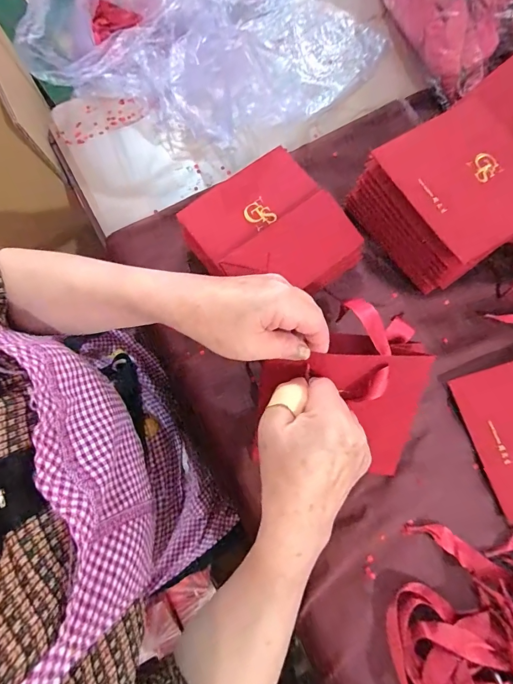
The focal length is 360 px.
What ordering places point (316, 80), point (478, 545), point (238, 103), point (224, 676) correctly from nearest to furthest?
point (224, 676) → point (478, 545) → point (238, 103) → point (316, 80)

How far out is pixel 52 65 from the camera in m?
0.395

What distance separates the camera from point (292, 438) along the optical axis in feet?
0.829

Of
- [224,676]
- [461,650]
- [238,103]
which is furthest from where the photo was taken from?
[238,103]

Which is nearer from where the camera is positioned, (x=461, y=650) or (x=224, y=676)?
(x=224, y=676)

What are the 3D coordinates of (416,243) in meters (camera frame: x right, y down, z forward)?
(0.161, -0.101, 0.369)

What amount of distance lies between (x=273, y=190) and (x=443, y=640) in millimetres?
431

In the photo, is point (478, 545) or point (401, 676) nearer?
point (401, 676)

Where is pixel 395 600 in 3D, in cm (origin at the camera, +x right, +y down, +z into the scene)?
(12.3, 22.9, 34.0)

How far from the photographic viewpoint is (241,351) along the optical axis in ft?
0.850

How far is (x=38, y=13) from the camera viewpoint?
331 millimetres

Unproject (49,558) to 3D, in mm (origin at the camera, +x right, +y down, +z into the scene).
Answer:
(-123, 128, 216)

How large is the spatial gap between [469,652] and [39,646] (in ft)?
1.070

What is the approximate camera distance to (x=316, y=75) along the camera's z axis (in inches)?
17.87

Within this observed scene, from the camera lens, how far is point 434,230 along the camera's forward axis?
1.147 feet

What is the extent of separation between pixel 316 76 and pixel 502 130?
0.229 metres

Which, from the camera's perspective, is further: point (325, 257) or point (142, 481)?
point (325, 257)

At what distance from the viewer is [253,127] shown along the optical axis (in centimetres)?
42.6

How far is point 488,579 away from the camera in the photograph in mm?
352

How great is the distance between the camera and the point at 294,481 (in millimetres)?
249

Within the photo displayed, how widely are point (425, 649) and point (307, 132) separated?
0.541m

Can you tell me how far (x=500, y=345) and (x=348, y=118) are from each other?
12.81 inches

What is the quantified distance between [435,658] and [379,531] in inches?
3.78
